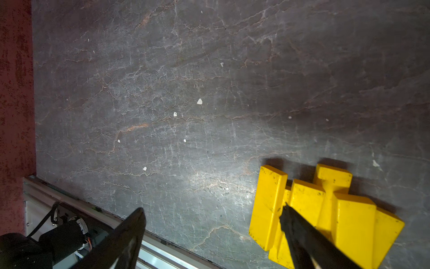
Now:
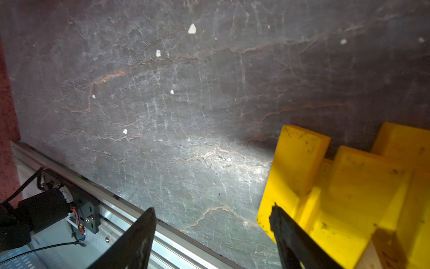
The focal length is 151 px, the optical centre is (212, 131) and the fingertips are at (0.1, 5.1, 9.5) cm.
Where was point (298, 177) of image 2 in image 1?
[271, 200]
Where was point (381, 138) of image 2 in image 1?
[316, 173]
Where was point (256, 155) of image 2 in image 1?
[246, 185]
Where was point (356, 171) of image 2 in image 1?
[301, 194]
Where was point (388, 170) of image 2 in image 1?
[316, 193]
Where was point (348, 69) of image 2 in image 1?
[294, 132]
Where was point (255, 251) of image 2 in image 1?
[250, 260]
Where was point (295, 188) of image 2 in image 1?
[270, 207]
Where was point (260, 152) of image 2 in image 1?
[248, 182]
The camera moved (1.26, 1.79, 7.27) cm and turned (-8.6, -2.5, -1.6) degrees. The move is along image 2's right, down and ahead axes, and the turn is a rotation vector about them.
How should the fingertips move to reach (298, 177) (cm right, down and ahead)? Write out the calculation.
Match in image 1: (271, 200)
Lens distortion: small
Corrected for the turn = (271, 200) rotated by (8.6, 2.5, 1.6) degrees = (274, 177)
Disparity in x = 274 − 298 = -24 px
Pixels from centre = 274 − 212 = 62 px
Depth = (focal length × move right − pixels from centre × move ahead) / disparity = (151 × 1.26 − 62 × 7.27) / (-24) = (190.26 − 450.74) / (-24) = -260.48 / (-24) = 10.9 cm
Right of the camera ≈ 6.2 cm
Down from the camera ≈ 3.1 cm
Offset = (right, down, depth) − fingertips = (6.2, 3.1, 10.9) − (0.1, 5.1, 9.5) = (6.1, -2.0, 1.4) cm
Between the fingers? no
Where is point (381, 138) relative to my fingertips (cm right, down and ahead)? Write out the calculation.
Match in image 1: (316, 173)
Lens distortion: small
Corrected for the turn = (316, 173) rotated by (8.6, 2.5, 1.6) degrees = (322, 153)
Disparity in x = 322 − 381 = -59 px
Pixels from centre = 322 − 212 = 110 px
Depth = (focal length × move right − pixels from centre × move ahead) / disparity = (151 × 1.26 − 110 × 7.27) / (-59) = (190.26 − 799.7) / (-59) = -609.44 / (-59) = 10.3 cm
Right of the camera = (x − centre x) × depth / focal length = (381 − 212) × 10.3 / 151 = 11.5 cm
Down from the camera = (y − centre y) × depth / focal length = (138 − 131) × 10.3 / 151 = 0.5 cm
Offset = (right, down, depth) − fingertips = (11.5, 0.5, 10.3) − (0.1, 5.1, 9.5) = (11.4, -4.6, 0.8) cm
Between the fingers? no
